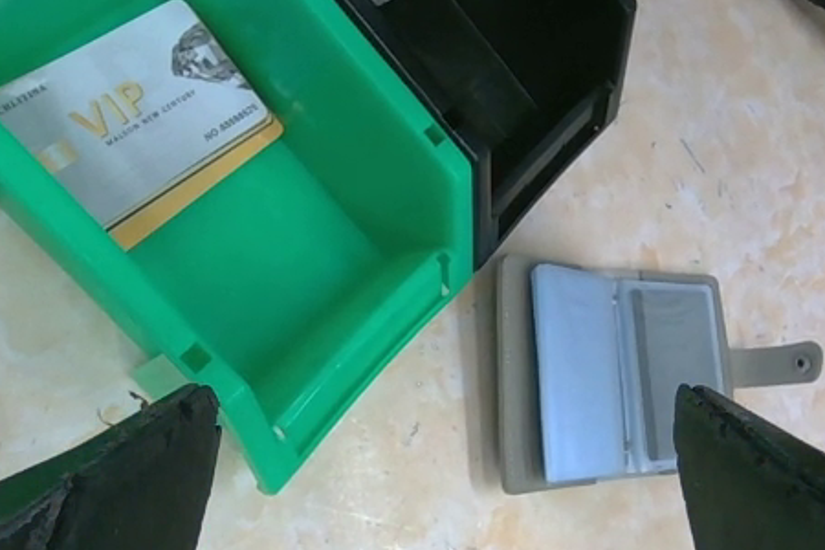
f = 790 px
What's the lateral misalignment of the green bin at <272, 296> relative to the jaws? Left: 6.8 centimeters.
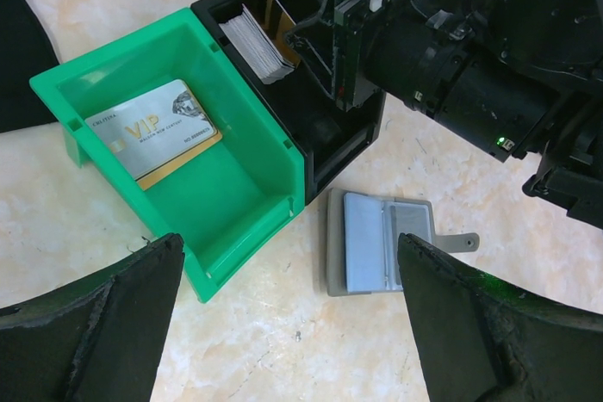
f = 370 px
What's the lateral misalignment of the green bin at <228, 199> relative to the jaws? Left: 5.4 centimeters.
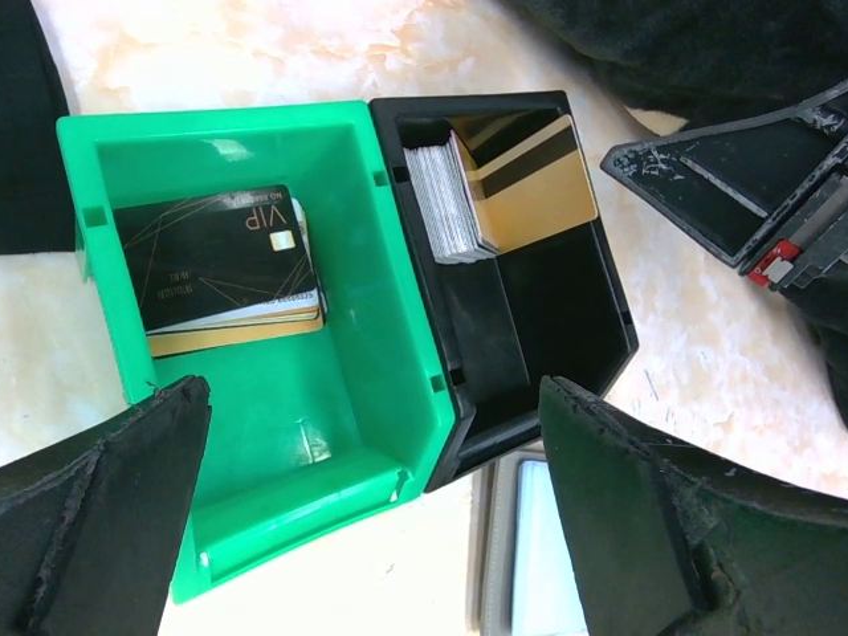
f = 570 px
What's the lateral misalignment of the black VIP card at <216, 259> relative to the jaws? Left: 7.0 centimeters.
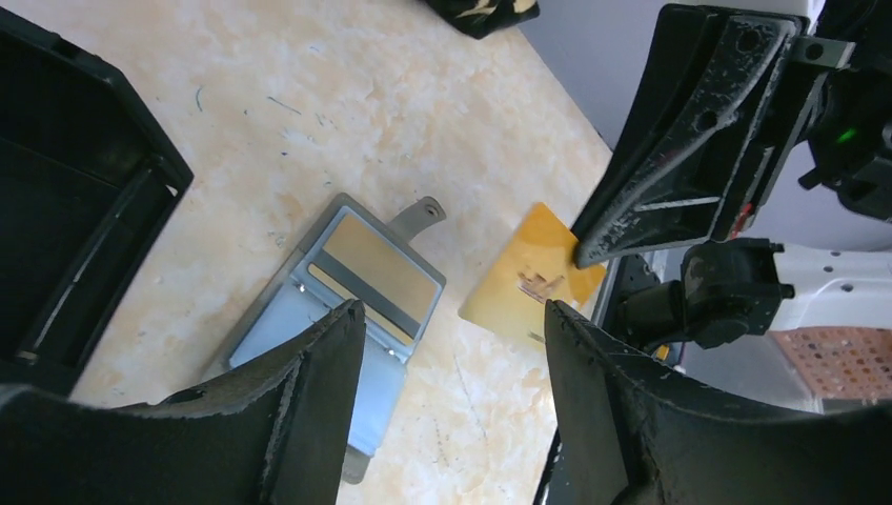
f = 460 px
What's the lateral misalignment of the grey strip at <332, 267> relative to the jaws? Left: 7.6 centimeters.
